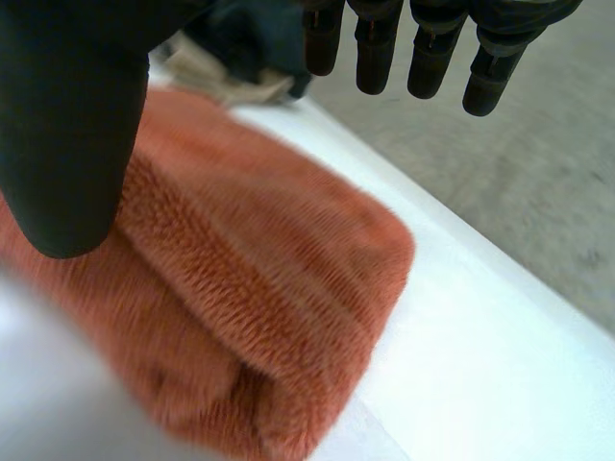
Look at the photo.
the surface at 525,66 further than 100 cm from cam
nope
